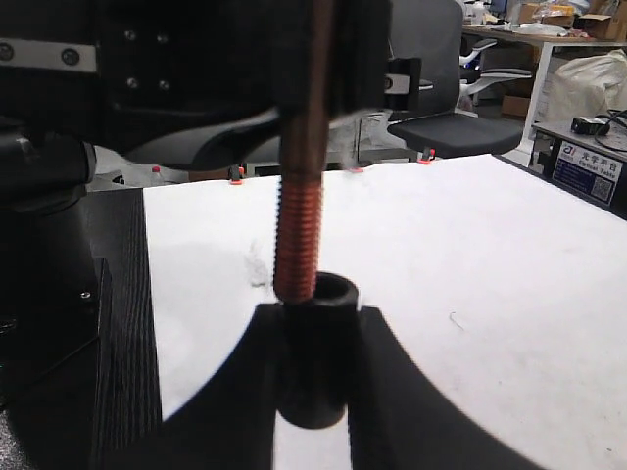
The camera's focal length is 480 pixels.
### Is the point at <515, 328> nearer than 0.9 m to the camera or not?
yep

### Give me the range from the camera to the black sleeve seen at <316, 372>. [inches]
Maybe 4.3 in.

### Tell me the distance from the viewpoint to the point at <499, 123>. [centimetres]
Close to 226.2 cm.

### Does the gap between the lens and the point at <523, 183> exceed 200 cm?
nope

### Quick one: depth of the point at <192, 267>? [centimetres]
I'd estimate 49.1 cm.

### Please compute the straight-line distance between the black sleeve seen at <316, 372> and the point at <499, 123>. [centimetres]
Straight line: 235.6 cm.

